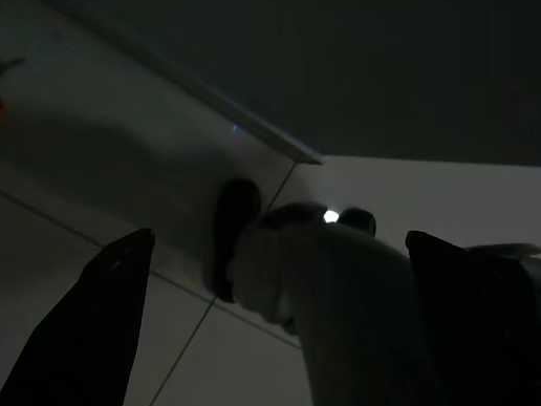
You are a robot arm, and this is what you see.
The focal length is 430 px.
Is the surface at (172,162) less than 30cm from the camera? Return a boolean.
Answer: False
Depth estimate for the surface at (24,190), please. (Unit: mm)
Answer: 557mm
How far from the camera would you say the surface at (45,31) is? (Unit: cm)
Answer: 53.0cm
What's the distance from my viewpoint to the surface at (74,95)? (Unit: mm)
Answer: 552mm
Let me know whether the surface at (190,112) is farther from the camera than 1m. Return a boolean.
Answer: False
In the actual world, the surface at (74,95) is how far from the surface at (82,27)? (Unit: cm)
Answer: 8.8cm
